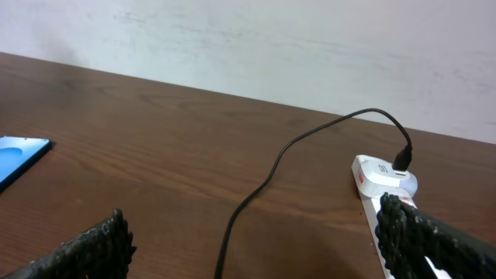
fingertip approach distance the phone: 0.24m
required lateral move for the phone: left
